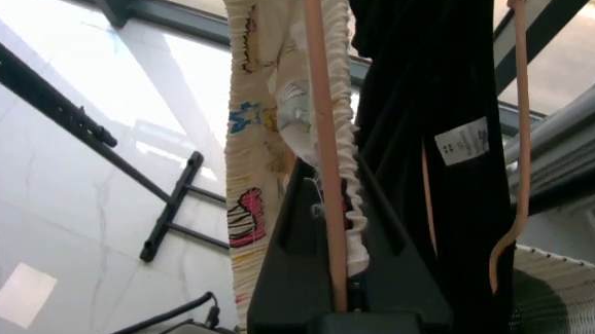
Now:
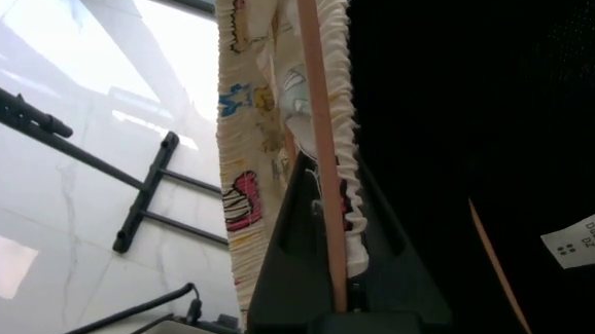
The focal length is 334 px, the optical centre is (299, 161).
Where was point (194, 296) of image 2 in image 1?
[212, 303]
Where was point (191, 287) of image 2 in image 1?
[210, 295]
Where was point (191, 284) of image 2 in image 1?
[210, 292]
